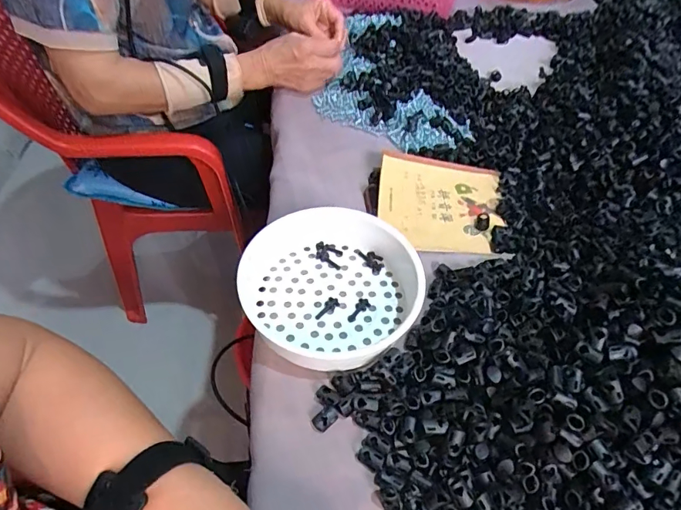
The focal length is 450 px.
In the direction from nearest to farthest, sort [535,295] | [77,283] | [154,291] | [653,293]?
[653,293] < [535,295] < [77,283] < [154,291]

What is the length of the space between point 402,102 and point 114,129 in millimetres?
440

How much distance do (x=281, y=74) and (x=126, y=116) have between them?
0.239 m

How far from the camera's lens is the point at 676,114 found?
1.730 feet

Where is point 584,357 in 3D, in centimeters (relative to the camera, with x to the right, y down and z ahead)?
(18.9, 8.0, 34.6)

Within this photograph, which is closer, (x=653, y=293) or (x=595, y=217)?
(x=653, y=293)

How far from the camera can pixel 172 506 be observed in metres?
0.252

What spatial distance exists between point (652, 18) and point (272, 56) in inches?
23.01

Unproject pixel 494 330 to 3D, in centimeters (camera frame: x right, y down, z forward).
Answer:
(13.1, 6.5, 38.1)

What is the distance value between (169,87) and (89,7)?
0.117 meters

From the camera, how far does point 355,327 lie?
417mm

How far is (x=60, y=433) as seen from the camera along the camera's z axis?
0.894ft

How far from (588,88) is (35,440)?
71.0 centimetres

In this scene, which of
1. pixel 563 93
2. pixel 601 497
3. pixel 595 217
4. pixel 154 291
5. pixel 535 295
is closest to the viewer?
pixel 601 497

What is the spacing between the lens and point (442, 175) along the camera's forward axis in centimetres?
56.6

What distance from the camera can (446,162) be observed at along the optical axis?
0.584 metres

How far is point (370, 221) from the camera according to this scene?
1.491 feet

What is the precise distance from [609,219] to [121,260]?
86.6cm

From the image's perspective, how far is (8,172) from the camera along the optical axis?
1.378m

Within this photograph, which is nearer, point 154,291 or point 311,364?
point 311,364

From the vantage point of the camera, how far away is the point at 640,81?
554mm

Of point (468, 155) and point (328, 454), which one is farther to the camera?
point (468, 155)

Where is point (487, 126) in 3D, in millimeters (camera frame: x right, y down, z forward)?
(202, -175, 636)
